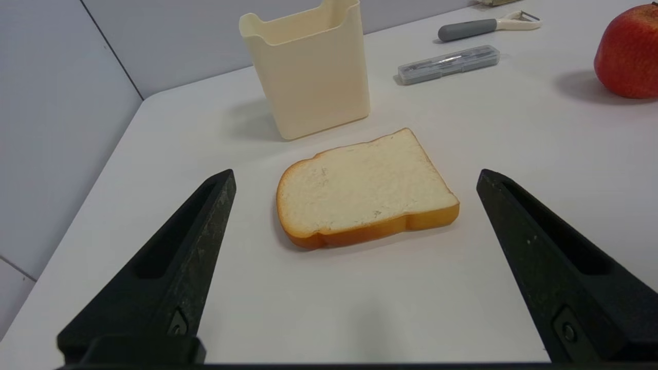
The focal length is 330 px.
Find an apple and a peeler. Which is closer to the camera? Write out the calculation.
Apple: pixel (627, 54), depth ≈ 29.2 cm
Peeler: pixel (519, 21), depth ≈ 48.3 cm
Comparison: 29.2 < 48.3
Closer to the camera: apple
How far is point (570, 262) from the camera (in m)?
0.084
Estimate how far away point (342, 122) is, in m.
0.381
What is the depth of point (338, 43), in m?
0.320
